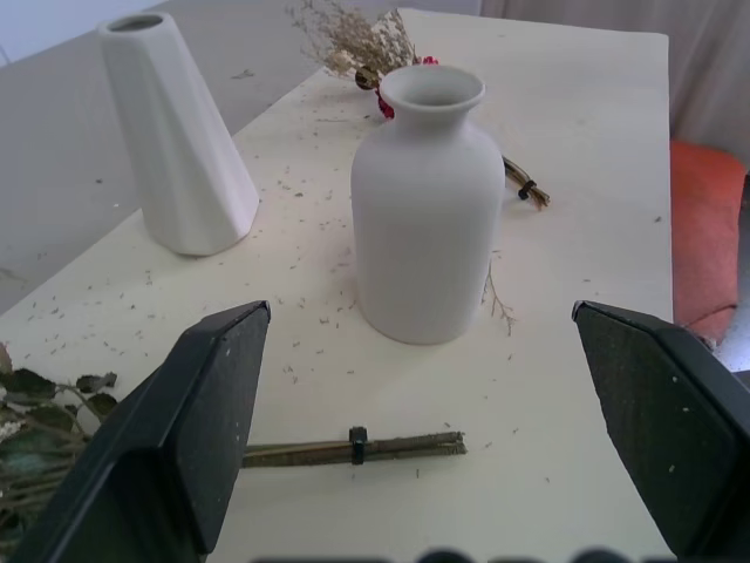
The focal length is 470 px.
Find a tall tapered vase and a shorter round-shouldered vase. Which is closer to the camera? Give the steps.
Tall tapered vase: at (176, 130), depth: about 26.5 cm
Shorter round-shouldered vase: at (424, 205), depth: about 20.3 cm
Depths: 20.3 < 26.5
Closer: shorter round-shouldered vase
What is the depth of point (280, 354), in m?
0.267
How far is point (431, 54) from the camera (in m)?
0.579
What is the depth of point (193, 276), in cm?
31.3
